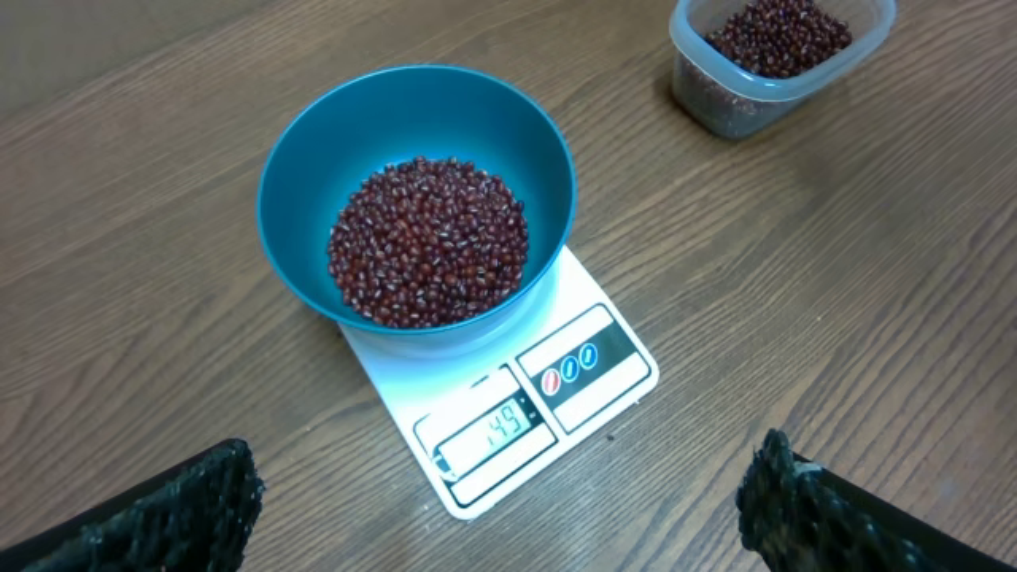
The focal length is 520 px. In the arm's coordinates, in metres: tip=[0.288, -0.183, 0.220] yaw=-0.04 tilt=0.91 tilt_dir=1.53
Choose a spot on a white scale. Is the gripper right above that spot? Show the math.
White scale: at (496, 399)
Spot straight below the gripper: (503, 516)
Offset right in the image ~ -0.006 m
Offset up in the image ~ 0.064 m
Image right, in the arm's axes = (cos(yaw), sin(yaw)) = (cos(-0.04), sin(-0.04)) = (0.999, -0.040)
Image up, in the arm's axes = (-sin(yaw), cos(yaw)) = (0.040, 0.999)
Move = offset right * image right + offset up * image up = -0.006 * (0.999, -0.040) + 0.064 * (0.040, 0.999) = (-0.003, 0.064) m
Target = tip + move = (0.288, -0.183) + (-0.003, 0.064) = (0.285, -0.119) m
Distance to move = sqrt((-0.003)**2 + 0.064**2) = 0.064 m
Lined up (within 0.02 m)? 0.064 >= 0.02, so no
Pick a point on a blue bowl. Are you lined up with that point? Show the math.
Blue bowl: at (439, 112)
Spot straight below the gripper: (503, 516)
Offset right in the image ~ -0.045 m
Offset up in the image ~ 0.230 m
Image right, in the arm's axes = (cos(yaw), sin(yaw)) = (cos(-0.04), sin(-0.04)) = (0.999, -0.040)
Image up, in the arm's axes = (-sin(yaw), cos(yaw)) = (0.040, 0.999)
Move = offset right * image right + offset up * image up = -0.045 * (0.999, -0.040) + 0.230 * (0.040, 0.999) = (-0.036, 0.232) m
Target = tip + move = (0.288, -0.183) + (-0.036, 0.232) = (0.252, 0.049) m
Distance to move = sqrt((-0.036)**2 + 0.232**2) = 0.235 m
Lined up (within 0.02 m)? 0.235 >= 0.02, so no
